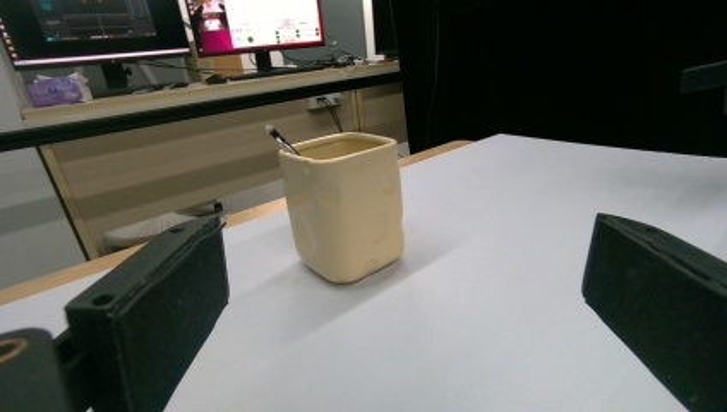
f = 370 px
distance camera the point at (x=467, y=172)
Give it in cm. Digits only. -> 54.8
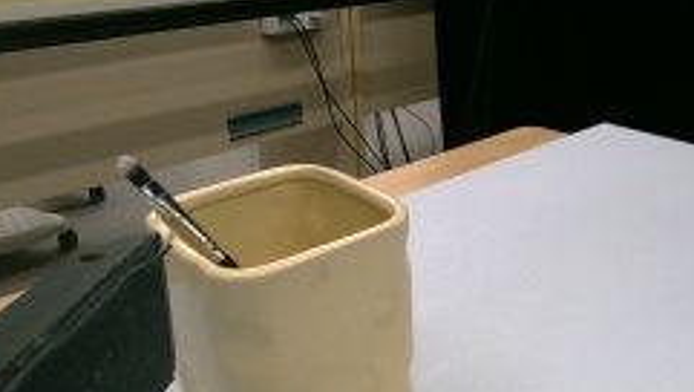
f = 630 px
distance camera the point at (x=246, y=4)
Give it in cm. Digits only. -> 117.0
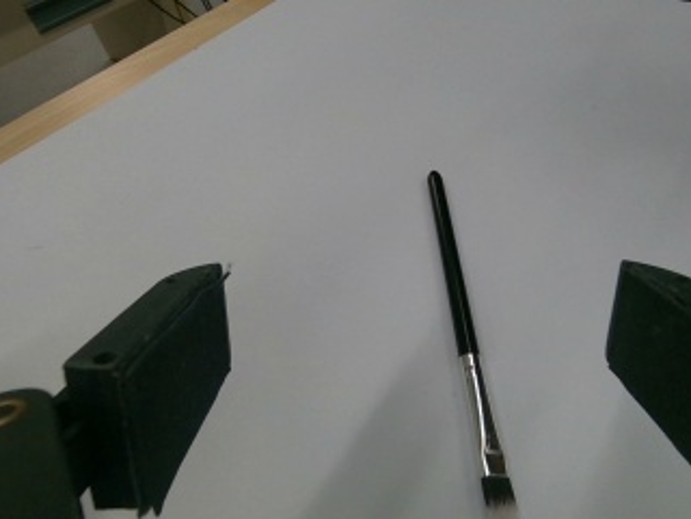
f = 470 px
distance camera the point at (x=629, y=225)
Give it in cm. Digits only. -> 19.4
